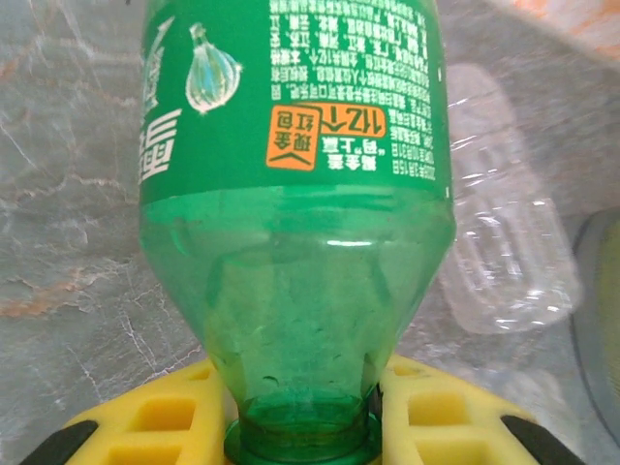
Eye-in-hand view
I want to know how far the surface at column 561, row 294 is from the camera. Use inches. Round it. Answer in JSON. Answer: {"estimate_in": 11}
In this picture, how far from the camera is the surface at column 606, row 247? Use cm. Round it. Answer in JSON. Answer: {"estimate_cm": 27}
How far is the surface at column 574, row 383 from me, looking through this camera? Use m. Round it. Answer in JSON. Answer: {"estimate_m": 0.26}
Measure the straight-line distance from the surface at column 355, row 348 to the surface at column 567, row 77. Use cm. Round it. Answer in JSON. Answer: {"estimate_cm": 40}
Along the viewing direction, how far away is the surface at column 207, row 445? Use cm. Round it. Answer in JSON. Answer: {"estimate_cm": 6}
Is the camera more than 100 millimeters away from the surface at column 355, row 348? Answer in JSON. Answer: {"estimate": false}
